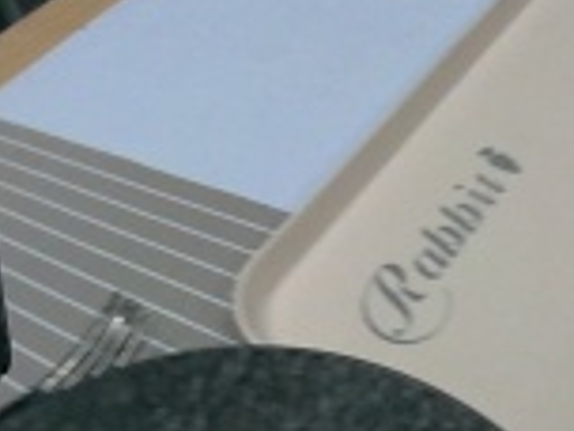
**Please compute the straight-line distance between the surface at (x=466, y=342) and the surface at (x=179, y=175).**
Approximately 15.8 centimetres.

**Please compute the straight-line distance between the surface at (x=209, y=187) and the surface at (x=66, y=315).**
Approximately 8.2 centimetres.

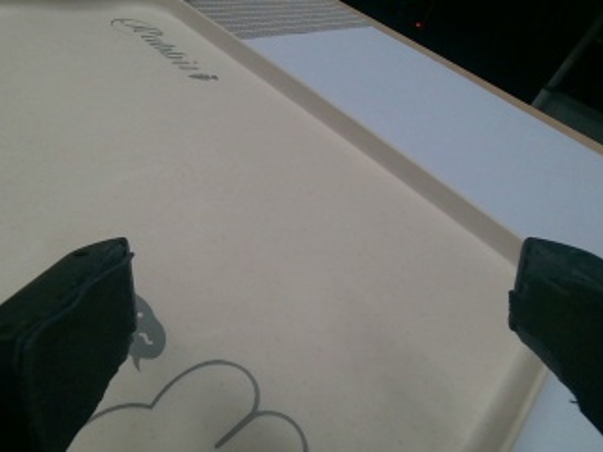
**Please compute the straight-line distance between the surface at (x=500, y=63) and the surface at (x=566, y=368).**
Approximately 178.6 centimetres.

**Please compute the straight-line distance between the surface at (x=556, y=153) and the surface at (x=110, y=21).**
Approximately 37.7 centimetres.

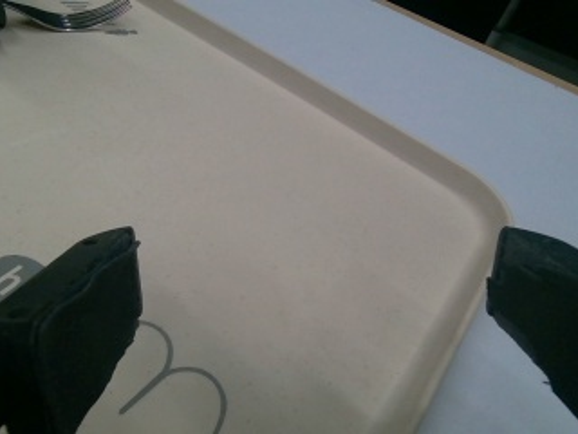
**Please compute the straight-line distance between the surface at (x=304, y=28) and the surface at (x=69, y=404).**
Approximately 32.8 centimetres.

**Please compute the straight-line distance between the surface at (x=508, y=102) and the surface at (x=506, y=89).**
Approximately 2.7 centimetres.

